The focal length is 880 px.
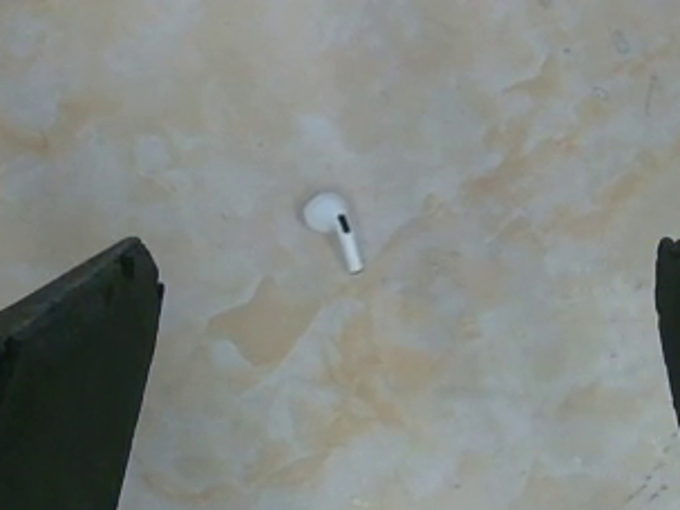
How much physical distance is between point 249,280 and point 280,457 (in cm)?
6.6

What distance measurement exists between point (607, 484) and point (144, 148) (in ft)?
0.718

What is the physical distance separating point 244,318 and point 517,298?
105mm

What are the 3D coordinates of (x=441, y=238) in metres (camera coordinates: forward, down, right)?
(0.344, -0.007, 0.040)

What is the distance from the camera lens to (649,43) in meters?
0.358

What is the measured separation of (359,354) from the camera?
1.107 feet

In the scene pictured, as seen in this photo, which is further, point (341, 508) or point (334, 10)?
point (334, 10)

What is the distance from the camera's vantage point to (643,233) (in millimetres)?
348

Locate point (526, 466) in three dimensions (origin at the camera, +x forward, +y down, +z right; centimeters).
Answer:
(33.5, 7.9, 7.1)

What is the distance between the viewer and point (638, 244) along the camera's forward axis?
347 mm

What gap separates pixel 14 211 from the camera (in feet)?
1.109

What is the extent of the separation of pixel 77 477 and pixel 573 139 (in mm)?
276

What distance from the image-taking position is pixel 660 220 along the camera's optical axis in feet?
1.145

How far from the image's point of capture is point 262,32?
35.1 cm

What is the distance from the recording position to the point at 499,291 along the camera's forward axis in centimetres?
34.3

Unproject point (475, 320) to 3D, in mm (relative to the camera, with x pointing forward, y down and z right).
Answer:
(341, 25, 53)

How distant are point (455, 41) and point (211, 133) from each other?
4.19 inches

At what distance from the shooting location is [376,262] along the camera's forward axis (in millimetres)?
342

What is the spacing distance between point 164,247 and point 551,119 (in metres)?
0.162
